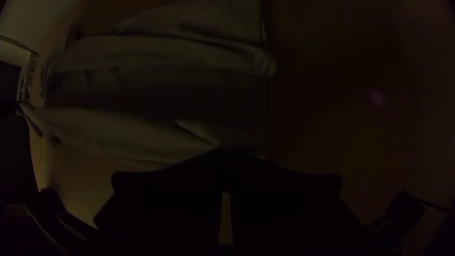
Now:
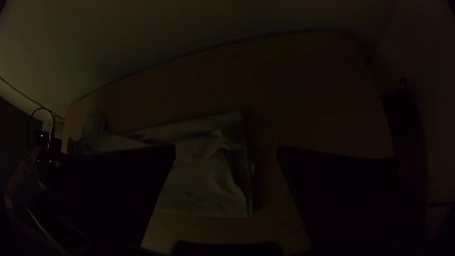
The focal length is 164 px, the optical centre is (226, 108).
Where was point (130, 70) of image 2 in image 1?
out of view
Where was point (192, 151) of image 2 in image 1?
[184, 35]
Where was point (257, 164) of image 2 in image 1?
[277, 58]
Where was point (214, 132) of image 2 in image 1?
[220, 10]
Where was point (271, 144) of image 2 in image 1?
[296, 37]
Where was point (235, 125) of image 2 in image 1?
[250, 6]
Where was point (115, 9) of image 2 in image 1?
out of view
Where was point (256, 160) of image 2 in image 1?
[276, 52]
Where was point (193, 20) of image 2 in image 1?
out of view
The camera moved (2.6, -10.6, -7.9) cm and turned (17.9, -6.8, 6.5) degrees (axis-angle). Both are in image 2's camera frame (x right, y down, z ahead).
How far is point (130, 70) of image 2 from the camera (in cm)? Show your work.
Same point in image 1: out of view, so can't triangulate
Depth ≈ 46.4 cm
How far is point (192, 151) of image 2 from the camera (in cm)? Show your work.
Same point in image 1: (184, 35)
Lens distortion: too large to triangulate
Depth ≈ 29.1 cm
